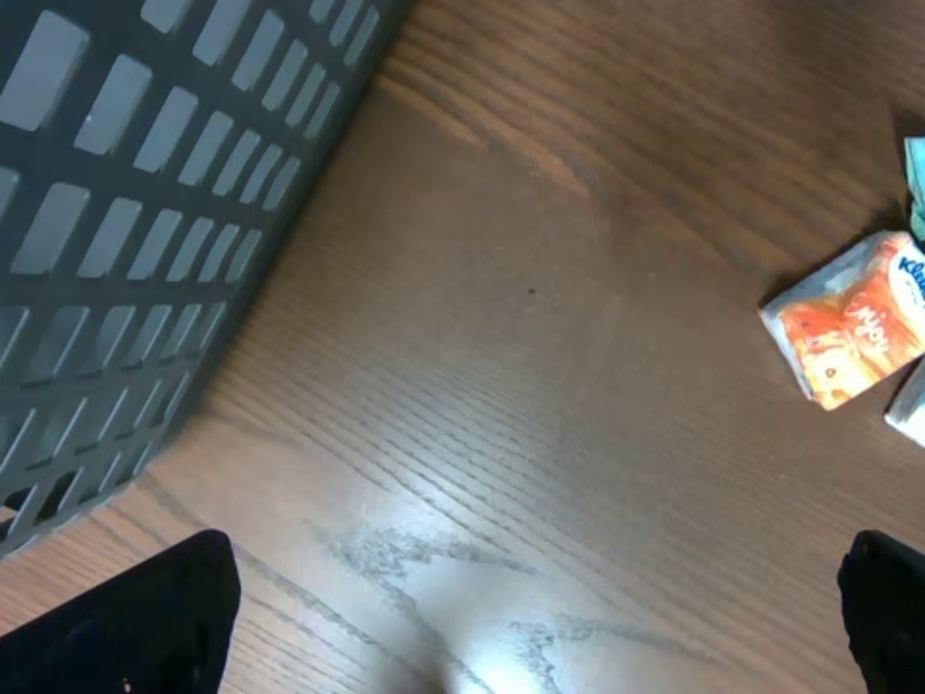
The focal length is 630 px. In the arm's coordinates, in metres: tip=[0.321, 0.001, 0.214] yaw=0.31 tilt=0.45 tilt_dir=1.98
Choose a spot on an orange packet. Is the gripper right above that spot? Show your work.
Orange packet: pixel (864, 317)
Where the gripper would land: (550, 414)
Gap right in the image ≈ 0.137 m
Gap up in the image ≈ 0.048 m
Image right, in the arm's axes = (cos(yaw), sin(yaw)) = (cos(0.31), sin(0.31)) = (0.952, 0.305)
Image up, in the arm's axes = (-sin(yaw), cos(yaw)) = (-0.305, 0.952)
Move = gap right × image right + gap up × image up = 0.137 × (0.952, 0.305) + 0.048 × (-0.305, 0.952) = (0.116, 0.087) m
Goal = tip + move = (0.321, 0.001) + (0.116, 0.087) = (0.437, 0.088) m
Length of the move = √(0.116² + 0.087²) = 0.145 m
Lined up (within 0.02 m)? 0.145 ≥ 0.02, so no
